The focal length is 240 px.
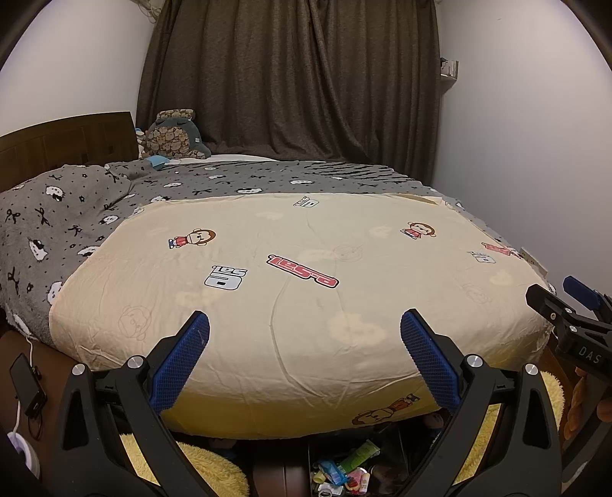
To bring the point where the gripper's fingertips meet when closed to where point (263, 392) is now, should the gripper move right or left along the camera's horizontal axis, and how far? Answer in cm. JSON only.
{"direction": "left", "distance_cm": 5.5}

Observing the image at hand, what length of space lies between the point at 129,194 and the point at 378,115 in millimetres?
1800

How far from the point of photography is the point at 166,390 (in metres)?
0.06

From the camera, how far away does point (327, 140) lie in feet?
5.39

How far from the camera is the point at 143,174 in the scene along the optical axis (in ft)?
3.43

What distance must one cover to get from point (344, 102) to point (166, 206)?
1.52m

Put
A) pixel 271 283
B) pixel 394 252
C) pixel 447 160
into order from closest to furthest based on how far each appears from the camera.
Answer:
1. pixel 271 283
2. pixel 394 252
3. pixel 447 160

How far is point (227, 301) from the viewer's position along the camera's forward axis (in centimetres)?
34.0

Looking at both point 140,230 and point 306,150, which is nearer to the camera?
point 140,230

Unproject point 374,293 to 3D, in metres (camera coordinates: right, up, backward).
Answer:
(0.112, -0.078, -0.373)

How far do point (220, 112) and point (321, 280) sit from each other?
1701 mm

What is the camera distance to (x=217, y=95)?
1440mm

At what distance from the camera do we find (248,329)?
29.8 centimetres

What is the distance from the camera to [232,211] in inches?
25.96

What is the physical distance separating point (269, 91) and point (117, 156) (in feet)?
3.80

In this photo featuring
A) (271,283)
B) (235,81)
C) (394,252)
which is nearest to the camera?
(271,283)

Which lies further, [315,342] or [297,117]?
[297,117]

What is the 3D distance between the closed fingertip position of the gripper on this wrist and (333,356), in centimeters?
18.5

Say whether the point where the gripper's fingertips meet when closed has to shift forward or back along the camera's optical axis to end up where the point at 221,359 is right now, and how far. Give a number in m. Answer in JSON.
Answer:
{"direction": "forward", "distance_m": 0.131}

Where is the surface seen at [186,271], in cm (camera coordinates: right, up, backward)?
(-22.4, -4.6, -40.0)

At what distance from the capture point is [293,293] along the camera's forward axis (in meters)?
0.37

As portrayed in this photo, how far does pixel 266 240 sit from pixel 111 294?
34.8cm

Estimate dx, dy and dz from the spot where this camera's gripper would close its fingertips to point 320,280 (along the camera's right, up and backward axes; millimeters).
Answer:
(24, -23, -270)

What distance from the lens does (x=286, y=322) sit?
12.32 inches

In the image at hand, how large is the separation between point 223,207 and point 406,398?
669mm

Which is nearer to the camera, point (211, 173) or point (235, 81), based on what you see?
point (211, 173)

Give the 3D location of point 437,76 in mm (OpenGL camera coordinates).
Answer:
(1108, 1447, -1377)
